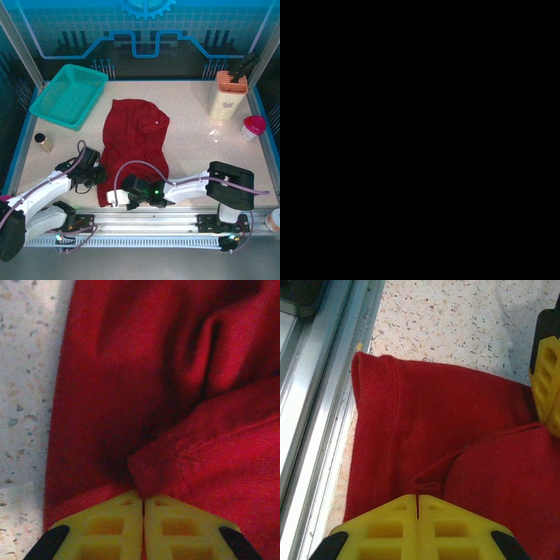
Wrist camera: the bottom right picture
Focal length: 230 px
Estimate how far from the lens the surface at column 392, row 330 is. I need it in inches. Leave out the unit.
5.8
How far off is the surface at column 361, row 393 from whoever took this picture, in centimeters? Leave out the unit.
11.4
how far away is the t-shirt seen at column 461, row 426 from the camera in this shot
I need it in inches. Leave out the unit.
5.2
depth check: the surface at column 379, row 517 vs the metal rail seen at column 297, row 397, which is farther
metal rail seen at column 297, row 397
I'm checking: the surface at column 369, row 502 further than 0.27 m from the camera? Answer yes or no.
No.
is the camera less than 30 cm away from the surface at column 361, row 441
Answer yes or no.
Yes.
